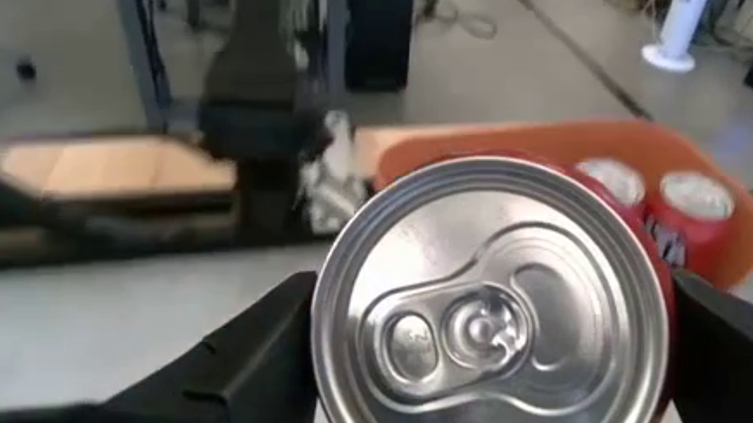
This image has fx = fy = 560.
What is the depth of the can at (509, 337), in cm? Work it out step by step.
Actual size ≈ 5.6 cm
Endpoints: (313, 337), (670, 337)
Size in the image = 670 − 313 = 357 px
Distance from the camera = focal length × actual size ÷ size in the image = 560 × 5.6 ÷ 357 = 8.8 cm
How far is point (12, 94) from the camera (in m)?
2.11
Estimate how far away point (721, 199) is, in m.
0.42
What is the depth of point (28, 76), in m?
2.22
